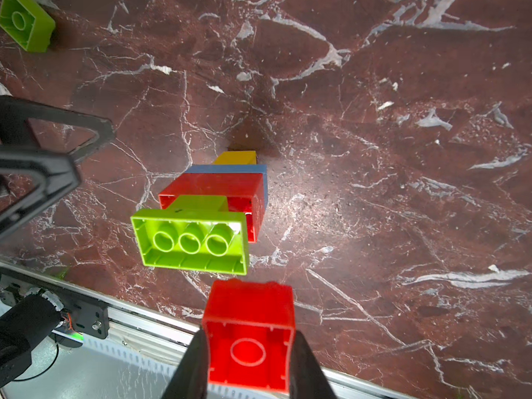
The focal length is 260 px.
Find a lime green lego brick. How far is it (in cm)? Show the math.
Pixel: (24, 20)
Edge pixels: (10, 35), (39, 5)
Apparent size = √((39 − 10)² + (35 − 5)²) = 42 px
Actual size ≈ 3.8 cm
Distance from the camera = focal length × actual size ÷ apparent size = 260 × 3.8 ÷ 42 = 23.5 cm
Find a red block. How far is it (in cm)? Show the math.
Pixel: (249, 320)
Edge pixels: (203, 328), (293, 339)
Apparent size = √((293 − 203)² + (339 − 328)²) = 91 px
Actual size ≈ 3.3 cm
Distance from the camera = focal length × actual size ÷ apparent size = 260 × 3.3 ÷ 91 = 9.4 cm
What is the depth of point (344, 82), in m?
0.21
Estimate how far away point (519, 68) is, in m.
0.18
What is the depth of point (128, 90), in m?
0.25
